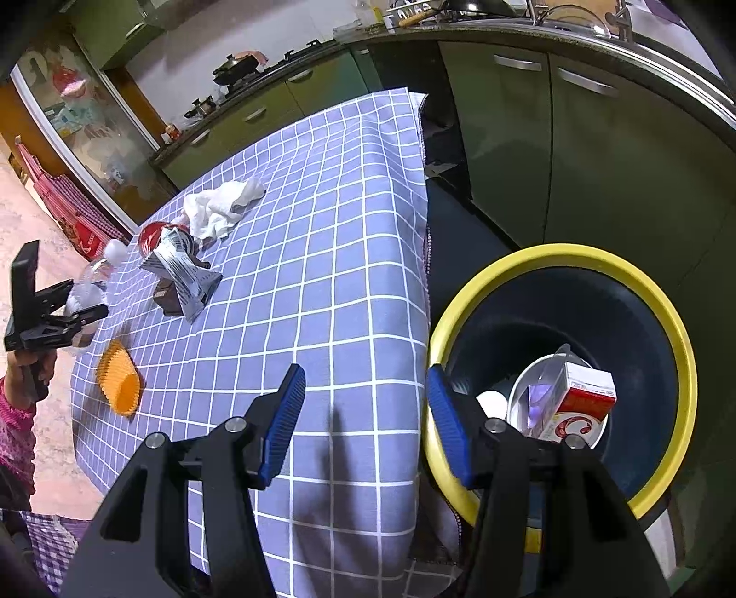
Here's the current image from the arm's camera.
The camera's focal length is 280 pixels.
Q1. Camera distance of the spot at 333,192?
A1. ~265 millimeters

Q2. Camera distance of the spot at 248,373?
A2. ~185 millimeters

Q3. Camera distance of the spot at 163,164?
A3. ~1199 millimeters

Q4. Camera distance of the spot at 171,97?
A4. ~1229 millimeters

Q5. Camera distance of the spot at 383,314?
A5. ~172 millimeters

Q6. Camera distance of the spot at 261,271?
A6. ~241 millimeters

